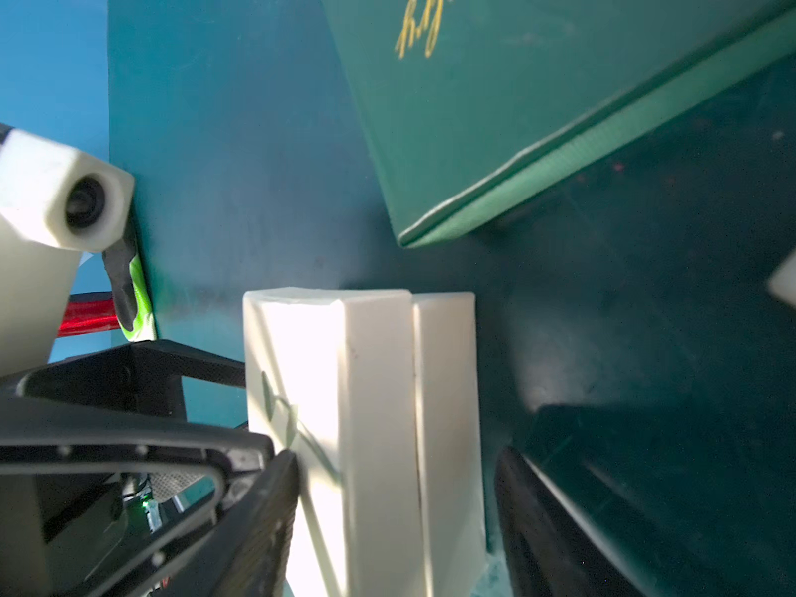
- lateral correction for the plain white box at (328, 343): Left: 1.5 centimeters
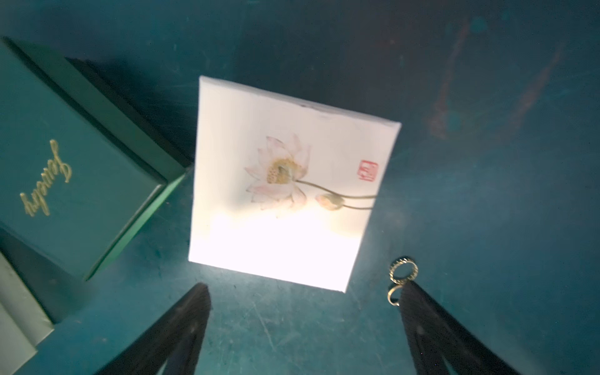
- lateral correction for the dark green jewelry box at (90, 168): Left: 10.0 centimeters
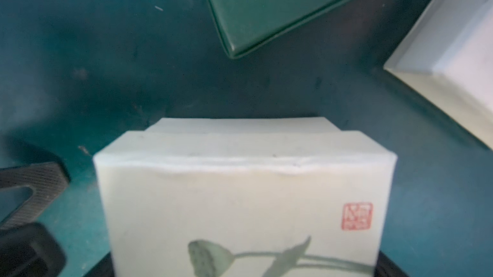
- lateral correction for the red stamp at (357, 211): Right: 3.8 centimeters
